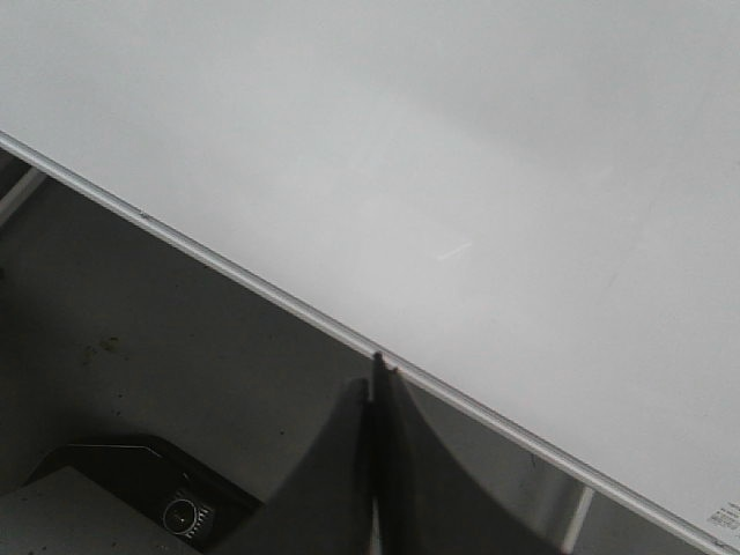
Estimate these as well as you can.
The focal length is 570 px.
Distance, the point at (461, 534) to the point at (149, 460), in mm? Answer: 1023 mm
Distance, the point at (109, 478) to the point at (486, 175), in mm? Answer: 831 mm
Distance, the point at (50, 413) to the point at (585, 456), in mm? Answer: 1024 mm
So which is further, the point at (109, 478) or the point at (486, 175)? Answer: the point at (109, 478)
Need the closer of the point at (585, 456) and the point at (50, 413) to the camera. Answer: the point at (585, 456)
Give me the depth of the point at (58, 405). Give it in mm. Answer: 1102 mm
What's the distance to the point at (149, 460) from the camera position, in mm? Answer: 966 mm
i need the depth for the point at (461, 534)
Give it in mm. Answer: 63 mm
